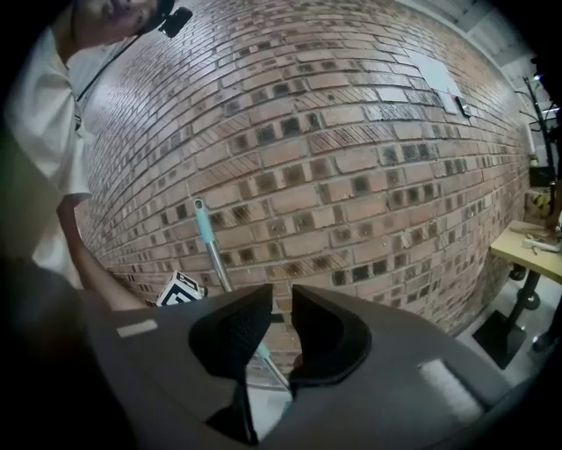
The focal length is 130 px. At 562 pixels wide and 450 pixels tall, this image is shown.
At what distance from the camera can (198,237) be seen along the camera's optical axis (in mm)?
380

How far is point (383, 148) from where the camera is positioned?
266 mm

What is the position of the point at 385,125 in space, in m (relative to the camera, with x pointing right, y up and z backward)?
(0.280, 0.255, -0.252)

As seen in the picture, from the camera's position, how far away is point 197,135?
1.070 feet

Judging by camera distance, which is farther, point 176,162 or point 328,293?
point 176,162

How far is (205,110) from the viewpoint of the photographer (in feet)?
1.013

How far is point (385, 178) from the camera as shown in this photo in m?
0.278

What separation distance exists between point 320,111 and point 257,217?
32.2 centimetres

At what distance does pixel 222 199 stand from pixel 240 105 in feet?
0.910

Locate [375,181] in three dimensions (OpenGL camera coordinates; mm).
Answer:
(236, 99, -284)

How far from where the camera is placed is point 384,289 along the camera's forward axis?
1.069ft

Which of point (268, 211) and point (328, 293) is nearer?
point (328, 293)

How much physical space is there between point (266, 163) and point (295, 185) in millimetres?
90

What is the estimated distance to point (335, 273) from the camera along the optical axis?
0.338m

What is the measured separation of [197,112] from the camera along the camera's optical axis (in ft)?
1.025

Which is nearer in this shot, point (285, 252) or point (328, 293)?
point (328, 293)

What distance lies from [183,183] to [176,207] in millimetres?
90
